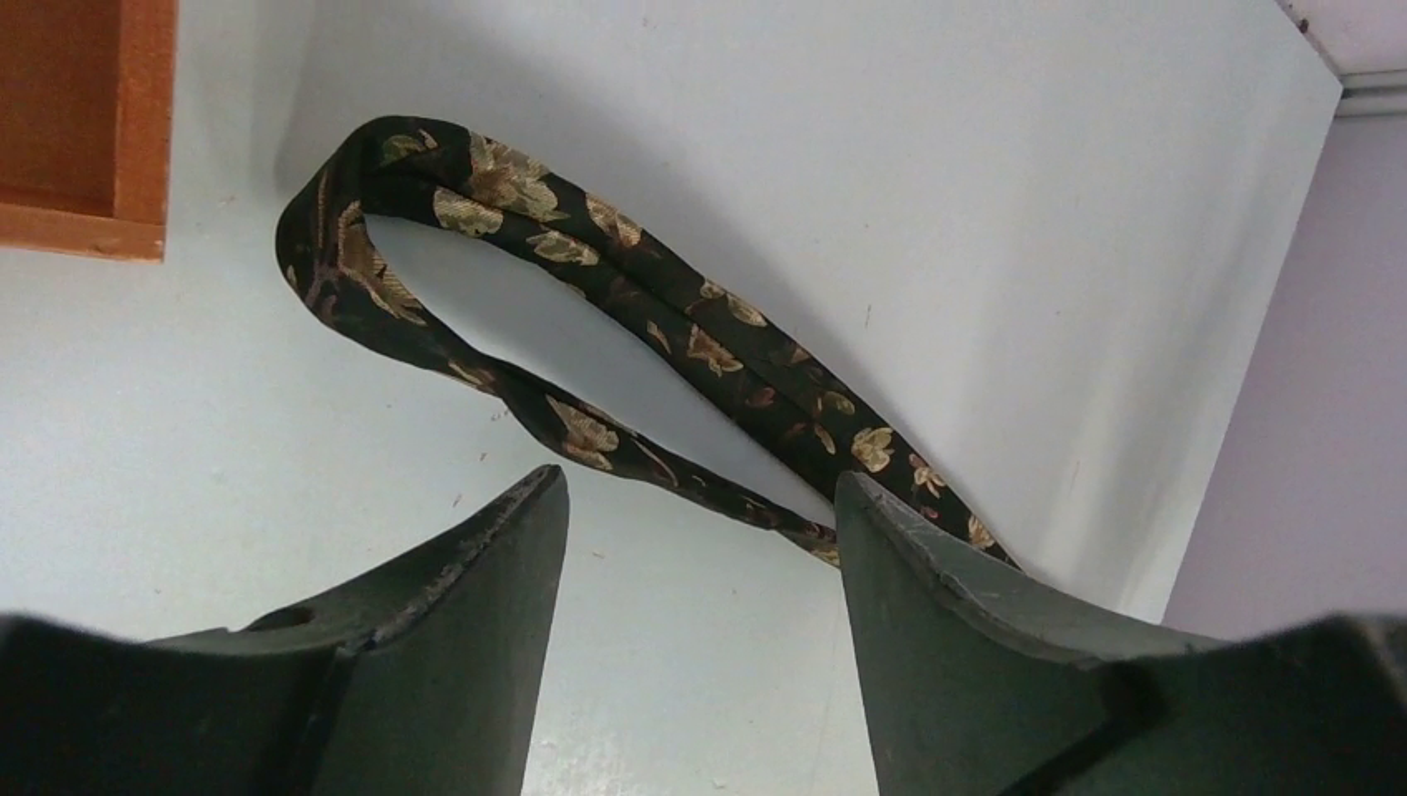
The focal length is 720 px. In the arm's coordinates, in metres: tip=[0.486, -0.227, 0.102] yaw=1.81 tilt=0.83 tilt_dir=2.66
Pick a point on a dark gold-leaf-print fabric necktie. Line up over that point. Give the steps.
Dark gold-leaf-print fabric necktie: pixel (417, 169)
Going straight down, the gripper lands at: (573, 414)
Offset right in the image ~ -0.032 m
Offset up in the image ~ 0.063 m
Image right, in the arm's axes = (cos(yaw), sin(yaw)) = (cos(1.81), sin(1.81)) = (-0.237, 0.972)
Image up, in the arm's axes = (-sin(yaw), cos(yaw)) = (-0.972, -0.237)
Move = offset right * image right + offset up * image up = -0.032 * (-0.237, 0.972) + 0.063 * (-0.972, -0.237) = (-0.054, -0.046) m
New position = tip + move = (0.486, -0.227) + (-0.054, -0.046) = (0.432, -0.273) m
Length of the move = sqrt((-0.054)**2 + (-0.046)**2) = 0.071 m
Lined up to begin with (within 0.02 m)? 0.071 >= 0.02, so no
